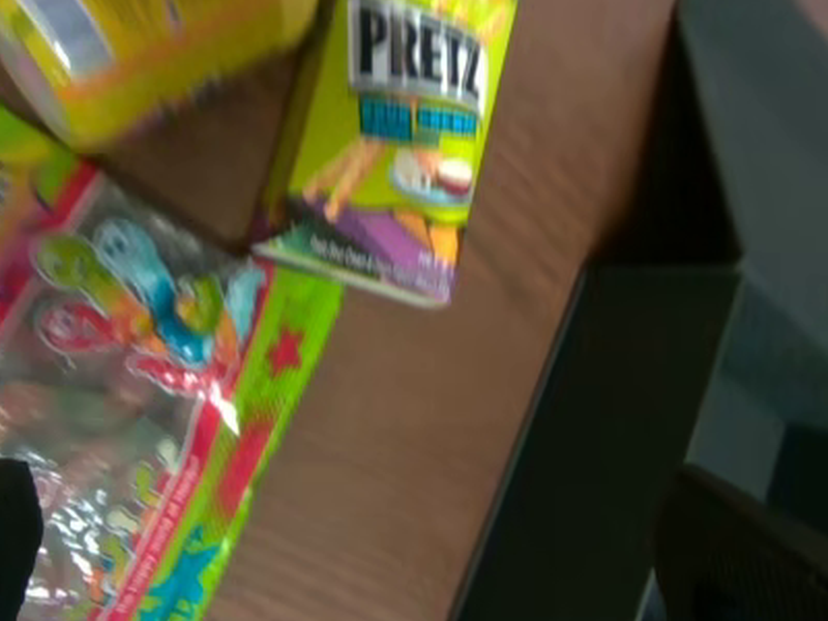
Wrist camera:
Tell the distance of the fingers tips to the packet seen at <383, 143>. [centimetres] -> 16.6 cm
